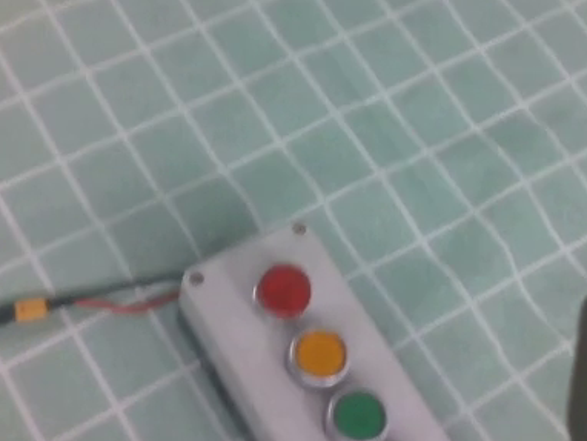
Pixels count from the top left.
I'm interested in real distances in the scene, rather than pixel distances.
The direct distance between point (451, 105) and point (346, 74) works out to 7.0 centimetres.
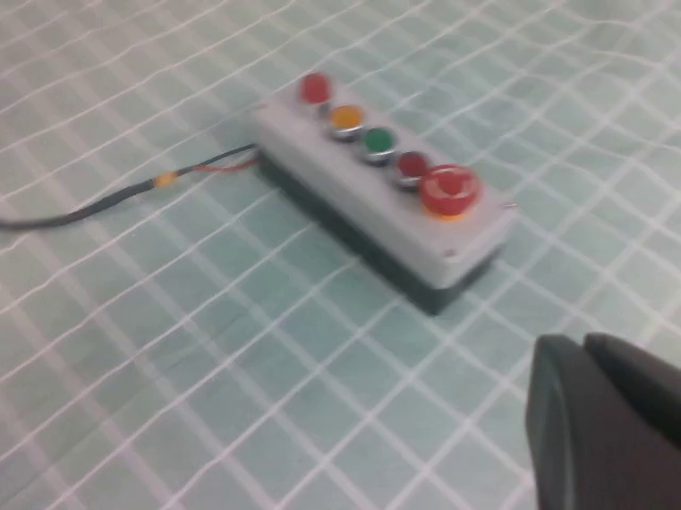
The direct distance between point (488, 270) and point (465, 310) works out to 4.2 centimetres.
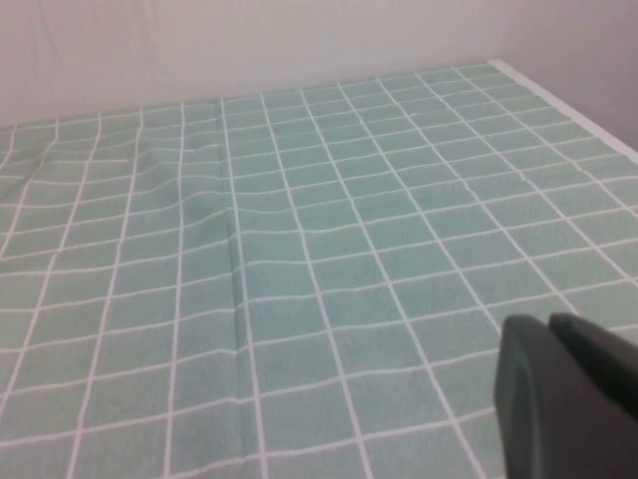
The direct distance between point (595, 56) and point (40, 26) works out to 65.1 centimetres.
